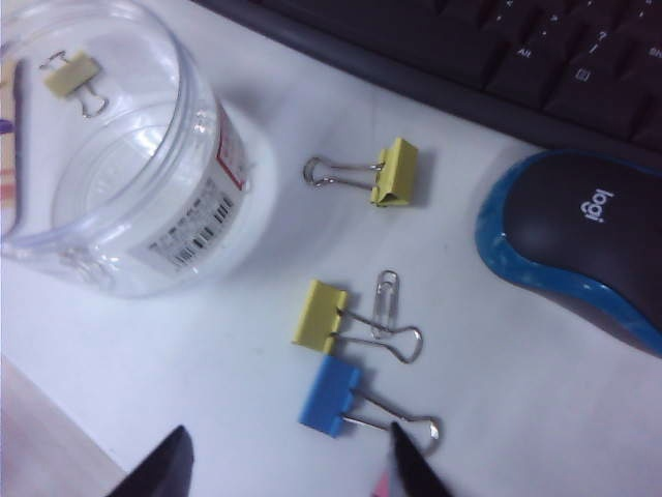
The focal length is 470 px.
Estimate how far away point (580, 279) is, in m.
0.147
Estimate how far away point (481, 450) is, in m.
0.164
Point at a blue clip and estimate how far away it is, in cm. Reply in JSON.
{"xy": [332, 395], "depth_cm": 17.1}
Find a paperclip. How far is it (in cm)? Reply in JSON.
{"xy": [387, 300], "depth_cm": 18.6}
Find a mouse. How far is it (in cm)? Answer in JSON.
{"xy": [579, 249], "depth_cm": 14.7}
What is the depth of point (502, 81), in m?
0.187
